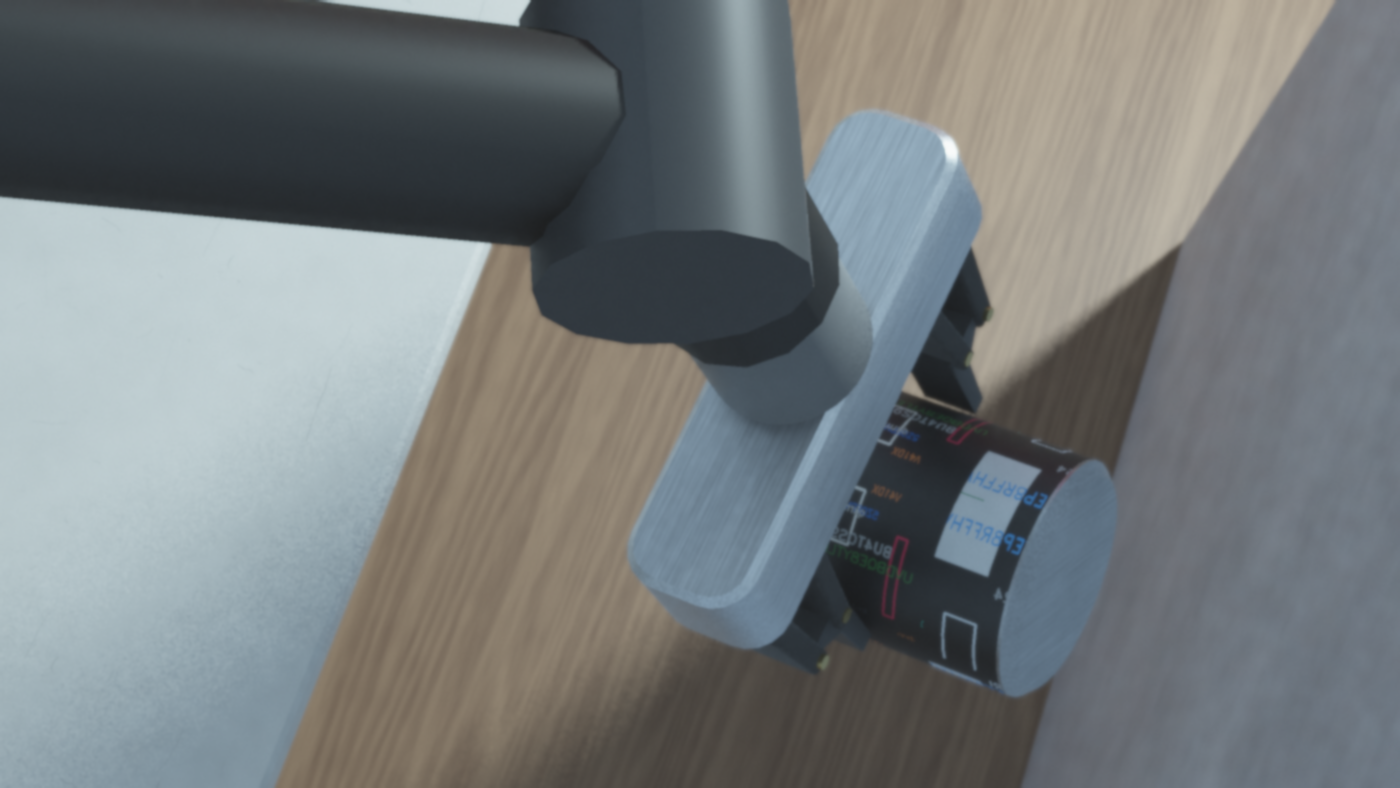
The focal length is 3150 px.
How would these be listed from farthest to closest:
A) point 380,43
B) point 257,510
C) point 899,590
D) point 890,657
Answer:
point 890,657 > point 257,510 > point 899,590 > point 380,43

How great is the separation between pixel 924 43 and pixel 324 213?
126.1cm

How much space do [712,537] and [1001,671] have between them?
131mm

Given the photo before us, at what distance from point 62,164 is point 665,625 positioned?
3.661 ft

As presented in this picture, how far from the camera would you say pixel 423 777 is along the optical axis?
1.701 m

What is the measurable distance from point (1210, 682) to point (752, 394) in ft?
1.779

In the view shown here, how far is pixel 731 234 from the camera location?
0.690 m

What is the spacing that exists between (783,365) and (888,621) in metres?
0.155

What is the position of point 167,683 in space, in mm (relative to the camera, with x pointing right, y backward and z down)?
(-174, -1026, 94)

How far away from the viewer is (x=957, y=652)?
912 millimetres

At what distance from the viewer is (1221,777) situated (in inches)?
47.33

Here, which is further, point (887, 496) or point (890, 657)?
point (890, 657)

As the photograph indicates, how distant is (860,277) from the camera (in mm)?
833

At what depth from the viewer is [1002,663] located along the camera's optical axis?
2.970 ft

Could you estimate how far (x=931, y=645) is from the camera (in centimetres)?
91.7

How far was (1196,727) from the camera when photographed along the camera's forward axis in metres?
1.289

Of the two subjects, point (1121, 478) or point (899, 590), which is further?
point (1121, 478)

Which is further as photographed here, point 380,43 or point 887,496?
point 887,496

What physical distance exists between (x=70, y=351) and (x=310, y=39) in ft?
1.373

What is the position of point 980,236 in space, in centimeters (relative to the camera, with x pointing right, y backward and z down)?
(16.7, -187.0, -9.4)

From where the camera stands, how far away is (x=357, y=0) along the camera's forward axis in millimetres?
1131

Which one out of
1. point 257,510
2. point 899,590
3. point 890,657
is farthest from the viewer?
point 890,657

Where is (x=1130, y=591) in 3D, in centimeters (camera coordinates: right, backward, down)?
(21.9, -159.9, 10.0)
